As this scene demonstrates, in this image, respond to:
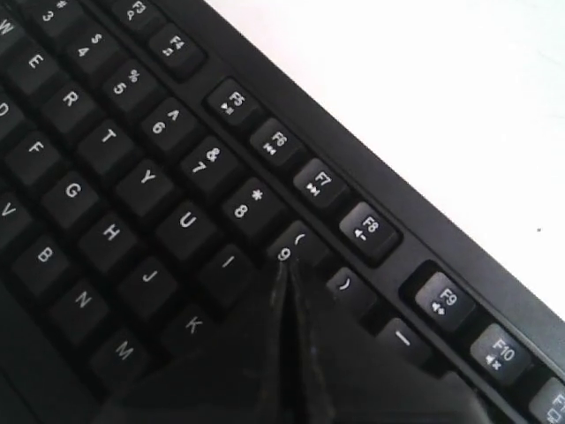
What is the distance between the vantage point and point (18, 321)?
0.424ft

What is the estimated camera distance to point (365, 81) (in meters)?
0.16

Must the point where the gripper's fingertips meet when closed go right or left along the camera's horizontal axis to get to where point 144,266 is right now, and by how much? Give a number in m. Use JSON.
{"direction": "left", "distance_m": 0.042}

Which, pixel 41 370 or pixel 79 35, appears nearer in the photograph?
pixel 41 370

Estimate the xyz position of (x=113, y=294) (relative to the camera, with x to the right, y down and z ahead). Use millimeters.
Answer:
(-50, 29, 129)

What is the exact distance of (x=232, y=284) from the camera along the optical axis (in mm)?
125

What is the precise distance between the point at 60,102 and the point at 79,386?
8.7cm

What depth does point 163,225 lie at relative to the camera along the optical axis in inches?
5.14

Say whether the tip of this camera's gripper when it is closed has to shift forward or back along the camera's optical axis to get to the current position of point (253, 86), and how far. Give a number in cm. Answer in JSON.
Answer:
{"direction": "forward", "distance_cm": 2.1}

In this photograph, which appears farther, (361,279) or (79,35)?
(79,35)

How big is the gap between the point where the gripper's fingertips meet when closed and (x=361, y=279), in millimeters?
24

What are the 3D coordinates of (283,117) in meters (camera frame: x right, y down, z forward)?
(0.001, -0.025, 0.138)

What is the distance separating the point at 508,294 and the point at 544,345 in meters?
0.02

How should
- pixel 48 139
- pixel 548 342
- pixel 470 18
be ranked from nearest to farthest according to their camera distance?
pixel 548 342, pixel 48 139, pixel 470 18

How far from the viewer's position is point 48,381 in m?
0.12

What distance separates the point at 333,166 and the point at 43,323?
0.10m

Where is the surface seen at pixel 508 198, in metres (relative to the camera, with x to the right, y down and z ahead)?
(0.076, 0.001, 0.147)

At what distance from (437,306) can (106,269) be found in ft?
0.31

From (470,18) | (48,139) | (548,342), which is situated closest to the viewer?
(548,342)

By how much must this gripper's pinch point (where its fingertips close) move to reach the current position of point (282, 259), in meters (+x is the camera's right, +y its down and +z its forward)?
(-0.001, -0.015, 0.006)

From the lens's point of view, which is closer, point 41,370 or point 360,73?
point 41,370

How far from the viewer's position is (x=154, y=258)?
0.13 metres

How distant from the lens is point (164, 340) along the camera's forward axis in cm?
12.4

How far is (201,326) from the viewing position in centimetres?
12.4

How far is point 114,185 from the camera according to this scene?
136 mm

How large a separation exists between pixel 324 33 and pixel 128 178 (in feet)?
0.29
